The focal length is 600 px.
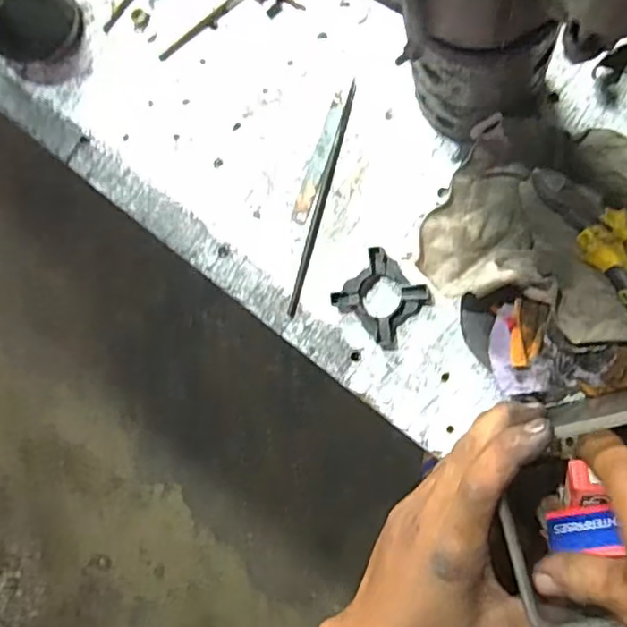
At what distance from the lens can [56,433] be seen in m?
1.530

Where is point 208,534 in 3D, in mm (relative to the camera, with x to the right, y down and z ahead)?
(-230, 507, 1439)

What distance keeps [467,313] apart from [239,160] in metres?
0.209

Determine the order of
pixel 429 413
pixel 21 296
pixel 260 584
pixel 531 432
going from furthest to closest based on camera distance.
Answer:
pixel 21 296 → pixel 260 584 → pixel 429 413 → pixel 531 432

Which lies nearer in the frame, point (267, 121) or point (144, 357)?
point (267, 121)

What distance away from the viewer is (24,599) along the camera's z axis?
1.536 metres

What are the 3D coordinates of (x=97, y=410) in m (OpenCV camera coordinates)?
(-0.491, 0.224, 1.496)

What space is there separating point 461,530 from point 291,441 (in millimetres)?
1140

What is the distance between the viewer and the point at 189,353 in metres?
1.464

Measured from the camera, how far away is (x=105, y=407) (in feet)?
4.902

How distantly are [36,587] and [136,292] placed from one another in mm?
732

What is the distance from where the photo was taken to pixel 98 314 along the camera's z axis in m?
1.530

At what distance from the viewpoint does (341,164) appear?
1.438ft

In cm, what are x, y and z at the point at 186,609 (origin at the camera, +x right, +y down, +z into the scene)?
(-27.5, 66.5, 141.9)

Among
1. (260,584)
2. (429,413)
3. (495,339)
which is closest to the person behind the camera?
(495,339)

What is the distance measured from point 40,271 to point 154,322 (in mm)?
319

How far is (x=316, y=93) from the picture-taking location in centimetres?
44.4

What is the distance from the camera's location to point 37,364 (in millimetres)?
1552

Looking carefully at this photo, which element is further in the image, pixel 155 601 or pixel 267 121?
pixel 155 601

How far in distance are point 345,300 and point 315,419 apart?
1.008 meters

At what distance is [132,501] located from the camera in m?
1.452

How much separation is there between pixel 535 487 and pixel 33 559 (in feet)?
4.873
